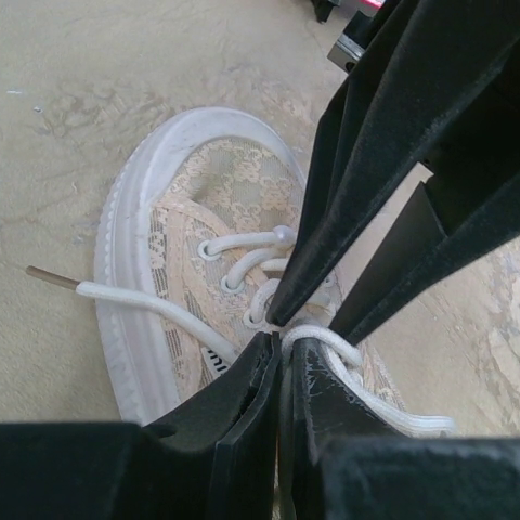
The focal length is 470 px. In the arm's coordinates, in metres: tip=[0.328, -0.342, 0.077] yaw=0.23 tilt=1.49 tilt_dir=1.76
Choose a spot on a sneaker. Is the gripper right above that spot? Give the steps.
Sneaker: at (207, 194)
Where the gripper would land: (221, 408)
Offset right in the picture ≈ -0.030 m
Offset up in the picture ≈ 0.068 m
Picture right, in the arm's axes = (cos(yaw), sin(yaw)) = (cos(0.23), sin(0.23)) = (0.974, 0.228)
Picture up, in the arm's axes = (-sin(yaw), cos(yaw)) = (-0.228, 0.974)
Move = offset right × picture right + offset up × picture up = -0.030 × (0.974, 0.228) + 0.068 × (-0.228, 0.974) = (-0.045, 0.059) m
Target = tip + move = (0.328, -0.342) + (-0.045, 0.059) = (0.283, -0.283) m
Distance to move = √((-0.045)² + 0.059²) = 0.074 m
Lined up (within 0.02 m)? 0.074 ≥ 0.02, so no
